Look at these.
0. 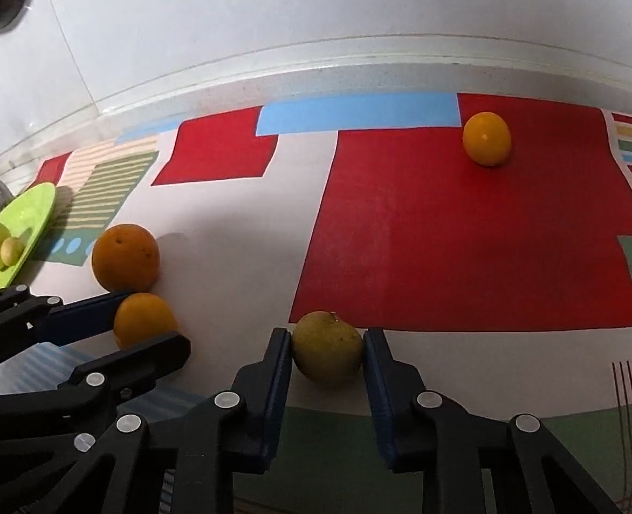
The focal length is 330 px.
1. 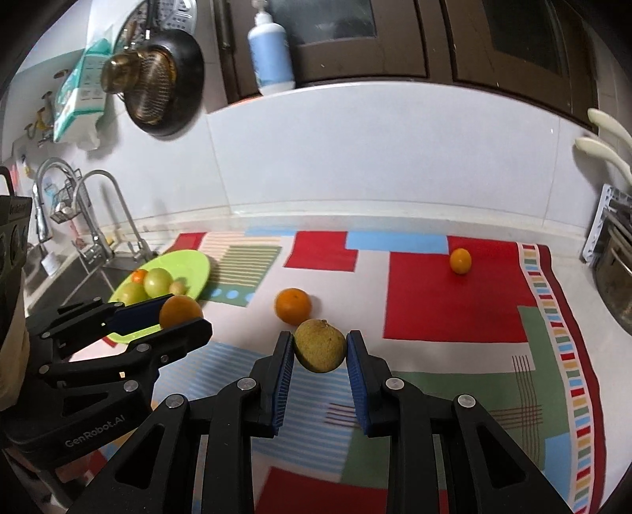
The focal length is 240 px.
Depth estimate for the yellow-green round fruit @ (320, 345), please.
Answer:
approx. 10.8 cm
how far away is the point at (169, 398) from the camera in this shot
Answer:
approx. 6.3 cm
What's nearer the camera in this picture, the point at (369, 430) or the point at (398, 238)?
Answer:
the point at (369, 430)
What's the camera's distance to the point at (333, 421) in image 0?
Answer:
approx. 11.3 cm
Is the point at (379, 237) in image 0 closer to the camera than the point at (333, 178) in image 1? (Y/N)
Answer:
Y
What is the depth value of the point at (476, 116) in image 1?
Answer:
approx. 23.3 cm
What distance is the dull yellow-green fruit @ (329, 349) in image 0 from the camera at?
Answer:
approx. 10.8 cm
